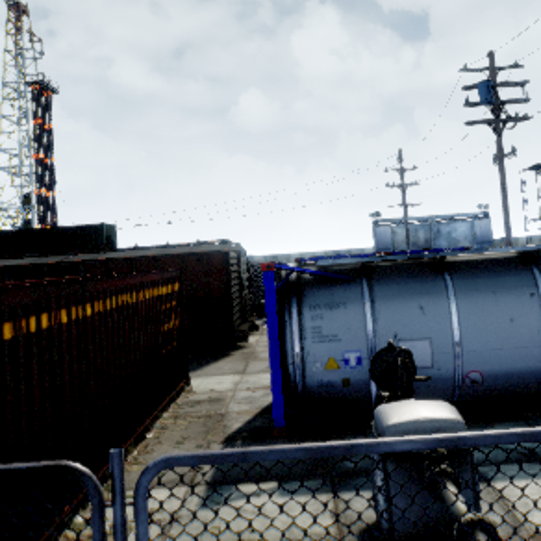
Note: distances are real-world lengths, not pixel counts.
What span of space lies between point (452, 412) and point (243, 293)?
729 inches

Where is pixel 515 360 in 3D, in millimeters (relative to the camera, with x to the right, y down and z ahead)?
(4389, 1574, 10578)

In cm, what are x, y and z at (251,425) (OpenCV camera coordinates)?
(-34, 288, 1151)

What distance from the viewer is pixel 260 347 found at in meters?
21.3

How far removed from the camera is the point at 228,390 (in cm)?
1474

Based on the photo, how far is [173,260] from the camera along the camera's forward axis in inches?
817

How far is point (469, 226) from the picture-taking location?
57782 millimetres

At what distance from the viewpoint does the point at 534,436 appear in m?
2.93

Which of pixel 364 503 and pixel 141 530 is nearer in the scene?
pixel 141 530

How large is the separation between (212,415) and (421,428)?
22.7ft

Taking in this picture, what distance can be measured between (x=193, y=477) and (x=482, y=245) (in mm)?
53721

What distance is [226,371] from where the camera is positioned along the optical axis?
17188 millimetres

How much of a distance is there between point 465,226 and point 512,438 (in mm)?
58049

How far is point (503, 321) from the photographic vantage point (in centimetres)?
1052

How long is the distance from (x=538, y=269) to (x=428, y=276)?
201 cm

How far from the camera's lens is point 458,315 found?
10.6m

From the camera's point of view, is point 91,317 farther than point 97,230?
No

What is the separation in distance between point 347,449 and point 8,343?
4.54m

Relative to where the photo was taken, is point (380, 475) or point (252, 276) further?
point (252, 276)

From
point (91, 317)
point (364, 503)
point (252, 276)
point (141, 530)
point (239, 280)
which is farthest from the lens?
point (252, 276)

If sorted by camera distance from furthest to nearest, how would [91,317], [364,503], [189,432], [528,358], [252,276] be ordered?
1. [252,276]
2. [189,432]
3. [528,358]
4. [91,317]
5. [364,503]

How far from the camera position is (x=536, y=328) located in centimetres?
1048

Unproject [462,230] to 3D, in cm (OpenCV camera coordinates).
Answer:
(1906, -403, 5781)
